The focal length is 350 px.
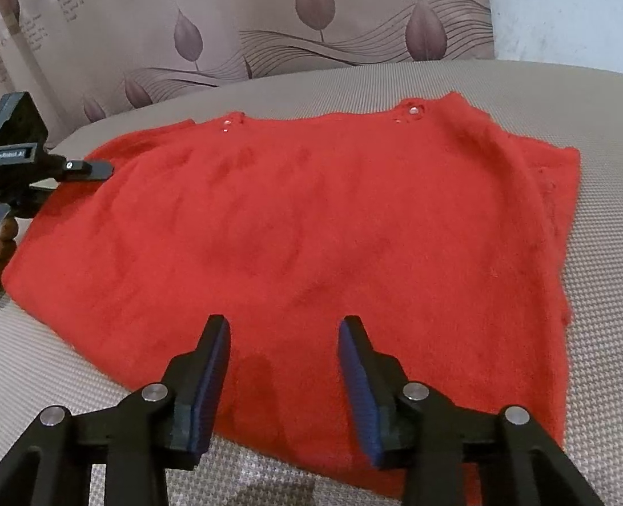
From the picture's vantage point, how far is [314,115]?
32.8cm

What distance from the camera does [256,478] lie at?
113 mm

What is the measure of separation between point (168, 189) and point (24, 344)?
0.163 metres

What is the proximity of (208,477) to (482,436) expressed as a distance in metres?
0.105

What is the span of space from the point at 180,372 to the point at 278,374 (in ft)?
0.177

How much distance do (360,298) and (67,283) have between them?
187 millimetres

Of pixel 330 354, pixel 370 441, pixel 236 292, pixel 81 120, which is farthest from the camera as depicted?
pixel 81 120

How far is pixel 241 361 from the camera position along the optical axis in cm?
13.8

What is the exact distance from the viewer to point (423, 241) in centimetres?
15.8

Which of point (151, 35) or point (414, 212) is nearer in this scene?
point (414, 212)

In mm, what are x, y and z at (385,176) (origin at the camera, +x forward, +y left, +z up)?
(194, -43, 43)

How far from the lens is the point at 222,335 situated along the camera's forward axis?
0.348ft

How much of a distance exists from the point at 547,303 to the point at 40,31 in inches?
33.70

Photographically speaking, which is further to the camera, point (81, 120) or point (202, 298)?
point (81, 120)

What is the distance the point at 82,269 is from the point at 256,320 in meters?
0.136

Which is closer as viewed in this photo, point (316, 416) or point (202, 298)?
point (316, 416)

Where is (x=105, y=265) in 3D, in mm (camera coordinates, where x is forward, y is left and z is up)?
(196, 130, -10)

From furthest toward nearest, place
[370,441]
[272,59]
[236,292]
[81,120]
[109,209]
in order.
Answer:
1. [81,120]
2. [272,59]
3. [109,209]
4. [236,292]
5. [370,441]

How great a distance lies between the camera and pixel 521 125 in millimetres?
246

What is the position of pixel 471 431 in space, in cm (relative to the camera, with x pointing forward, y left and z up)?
(6.9, -3.8, -4.2)

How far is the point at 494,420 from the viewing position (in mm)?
72

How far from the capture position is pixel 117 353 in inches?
6.01

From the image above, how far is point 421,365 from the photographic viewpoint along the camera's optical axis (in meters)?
0.120
